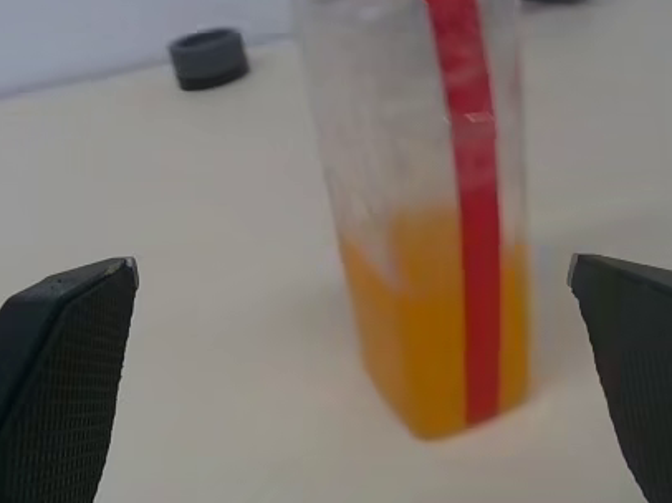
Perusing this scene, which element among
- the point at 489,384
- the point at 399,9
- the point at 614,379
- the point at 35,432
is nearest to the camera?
the point at 35,432

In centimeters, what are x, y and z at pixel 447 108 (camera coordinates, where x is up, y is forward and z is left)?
(3.3, 15.2, -2.6)

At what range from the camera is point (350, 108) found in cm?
16.5

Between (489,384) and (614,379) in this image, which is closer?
(614,379)

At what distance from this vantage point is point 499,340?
19.0 centimetres

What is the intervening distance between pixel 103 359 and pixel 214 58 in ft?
1.600

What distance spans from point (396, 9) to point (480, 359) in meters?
0.102

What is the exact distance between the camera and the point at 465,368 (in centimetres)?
19.3

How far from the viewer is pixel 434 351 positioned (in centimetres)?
18.9

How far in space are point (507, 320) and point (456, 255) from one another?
0.095ft

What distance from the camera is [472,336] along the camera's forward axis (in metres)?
0.187

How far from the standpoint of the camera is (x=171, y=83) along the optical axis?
58.9 centimetres

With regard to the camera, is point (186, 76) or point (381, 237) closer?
point (381, 237)

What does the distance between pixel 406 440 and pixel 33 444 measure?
0.514ft

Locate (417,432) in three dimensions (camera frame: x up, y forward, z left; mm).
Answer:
(-56, 206, -25)

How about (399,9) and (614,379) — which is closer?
(614,379)

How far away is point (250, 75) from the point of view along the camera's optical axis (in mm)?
562

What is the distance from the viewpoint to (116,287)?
9.2 centimetres

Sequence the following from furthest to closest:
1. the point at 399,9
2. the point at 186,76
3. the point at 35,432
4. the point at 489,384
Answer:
the point at 186,76 → the point at 489,384 → the point at 399,9 → the point at 35,432

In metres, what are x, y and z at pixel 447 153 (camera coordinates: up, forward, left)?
(0.024, 0.158, -0.027)

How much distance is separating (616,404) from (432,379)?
0.333ft

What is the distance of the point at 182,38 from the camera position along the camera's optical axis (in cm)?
57.2

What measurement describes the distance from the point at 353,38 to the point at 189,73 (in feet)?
1.385
